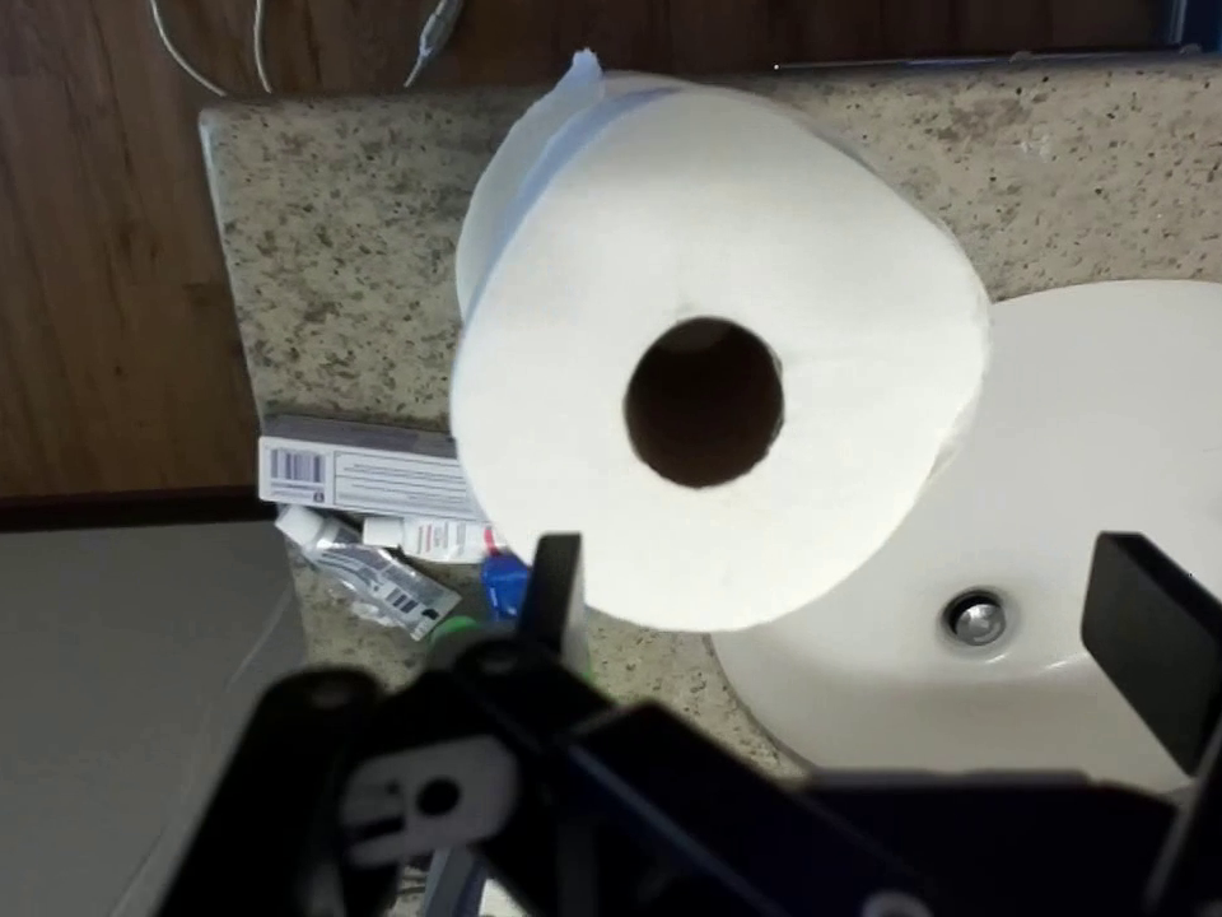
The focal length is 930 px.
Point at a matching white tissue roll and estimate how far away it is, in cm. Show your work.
Location: (770, 354)
Opposite edges: (505, 225), (905, 514)
Size in pixels = sqrt((905 - 505)^2 + (514 - 225)^2) = 493 px
Actual size: about 12.2 cm
Distance from the camera = focal length * actual size / size in pixels = 930 * 12.2 / 493 = 23.0 cm
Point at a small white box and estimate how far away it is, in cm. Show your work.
Location: (369, 469)
Opposite edges: (367, 513), (377, 425)
Size in pixels = sqrt((377 - 367)^2 + (513 - 425)^2) = 89 px
Actual size: about 4.3 cm
Distance from the camera = focal length * actual size / size in pixels = 930 * 4.3 / 89 = 44.9 cm
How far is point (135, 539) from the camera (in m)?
1.24
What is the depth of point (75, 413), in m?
1.34
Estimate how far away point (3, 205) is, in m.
1.23
